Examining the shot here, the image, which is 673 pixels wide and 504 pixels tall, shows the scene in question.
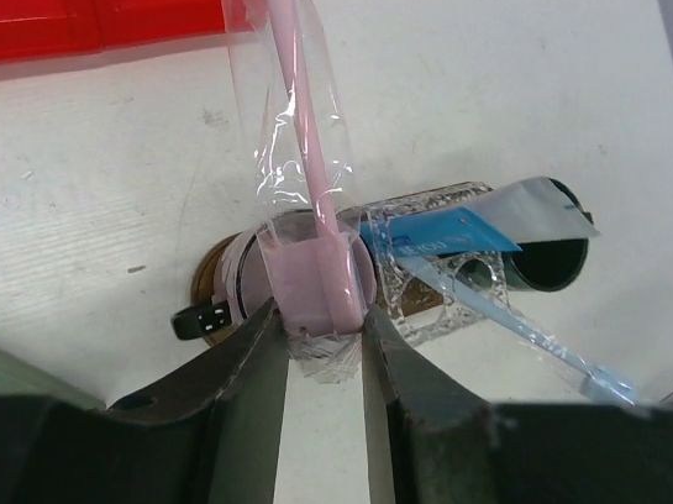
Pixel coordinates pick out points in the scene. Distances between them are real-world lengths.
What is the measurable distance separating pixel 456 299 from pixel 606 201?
1.114ft

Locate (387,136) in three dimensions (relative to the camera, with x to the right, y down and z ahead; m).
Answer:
(0.047, -0.106, 0.446)

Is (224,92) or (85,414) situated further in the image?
(224,92)

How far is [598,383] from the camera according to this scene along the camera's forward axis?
11.89 inches

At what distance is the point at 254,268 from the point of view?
273 mm

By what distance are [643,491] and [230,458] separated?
0.059 metres

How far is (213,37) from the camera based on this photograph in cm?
38.5

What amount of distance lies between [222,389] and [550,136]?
54.1 centimetres

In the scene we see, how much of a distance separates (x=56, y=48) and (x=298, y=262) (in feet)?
0.942

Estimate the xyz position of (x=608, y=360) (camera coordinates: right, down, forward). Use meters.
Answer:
(0.313, 0.124, 0.551)

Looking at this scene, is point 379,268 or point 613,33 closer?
point 379,268

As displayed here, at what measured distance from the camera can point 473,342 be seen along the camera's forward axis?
0.473 metres

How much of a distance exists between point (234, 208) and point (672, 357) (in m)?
0.573

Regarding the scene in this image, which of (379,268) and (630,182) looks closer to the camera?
(379,268)

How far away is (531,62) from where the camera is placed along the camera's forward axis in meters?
0.528

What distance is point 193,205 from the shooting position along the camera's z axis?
372 millimetres

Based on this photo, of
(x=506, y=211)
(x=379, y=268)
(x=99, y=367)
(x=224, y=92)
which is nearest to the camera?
(x=506, y=211)

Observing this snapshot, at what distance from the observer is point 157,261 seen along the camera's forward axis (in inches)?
14.12

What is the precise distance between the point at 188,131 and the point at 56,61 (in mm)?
98

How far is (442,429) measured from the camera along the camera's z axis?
0.041m

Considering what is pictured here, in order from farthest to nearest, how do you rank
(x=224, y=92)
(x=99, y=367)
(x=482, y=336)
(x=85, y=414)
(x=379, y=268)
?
(x=482, y=336) → (x=224, y=92) → (x=99, y=367) → (x=379, y=268) → (x=85, y=414)

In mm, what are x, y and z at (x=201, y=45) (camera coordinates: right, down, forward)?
(-106, -162, 381)

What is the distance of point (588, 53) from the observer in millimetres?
568
